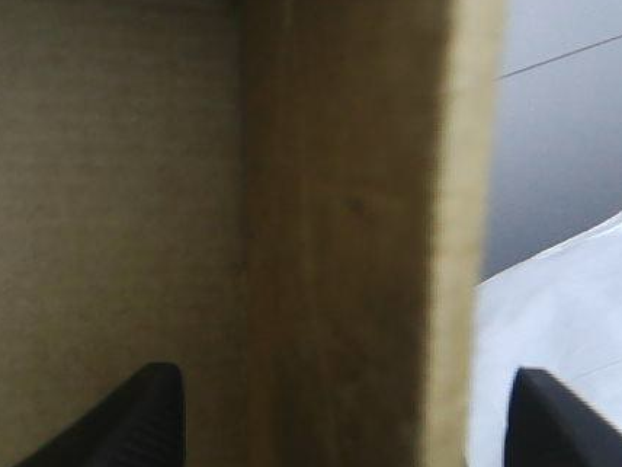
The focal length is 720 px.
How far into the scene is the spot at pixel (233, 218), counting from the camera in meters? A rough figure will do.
0.15
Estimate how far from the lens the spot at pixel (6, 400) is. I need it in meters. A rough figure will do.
0.15
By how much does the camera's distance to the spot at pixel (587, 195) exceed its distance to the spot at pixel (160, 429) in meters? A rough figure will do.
0.24
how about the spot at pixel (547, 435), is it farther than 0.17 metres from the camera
no
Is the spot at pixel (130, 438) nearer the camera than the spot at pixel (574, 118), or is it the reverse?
spot at pixel (130, 438)
